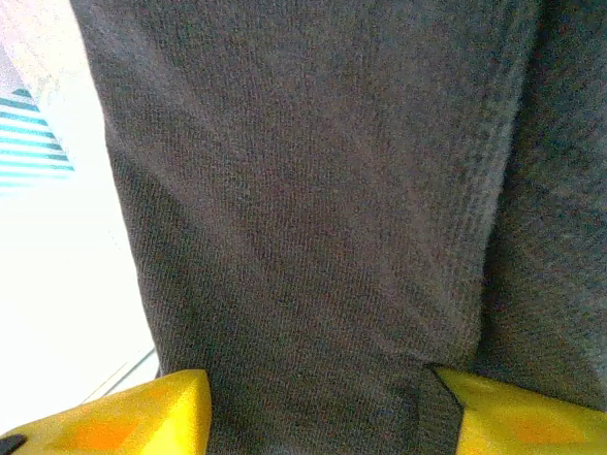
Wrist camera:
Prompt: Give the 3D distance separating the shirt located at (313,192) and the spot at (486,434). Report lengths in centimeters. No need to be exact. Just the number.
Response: 5

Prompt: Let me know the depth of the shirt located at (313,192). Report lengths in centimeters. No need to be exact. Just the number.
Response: 8

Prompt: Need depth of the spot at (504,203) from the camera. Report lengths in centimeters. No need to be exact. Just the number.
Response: 6

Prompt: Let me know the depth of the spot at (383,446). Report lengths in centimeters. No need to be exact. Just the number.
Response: 10

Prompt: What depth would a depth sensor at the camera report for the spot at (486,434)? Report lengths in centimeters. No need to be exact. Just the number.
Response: 6

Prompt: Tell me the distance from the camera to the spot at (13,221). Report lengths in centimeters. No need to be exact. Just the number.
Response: 31

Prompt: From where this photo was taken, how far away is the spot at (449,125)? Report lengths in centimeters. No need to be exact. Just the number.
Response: 6

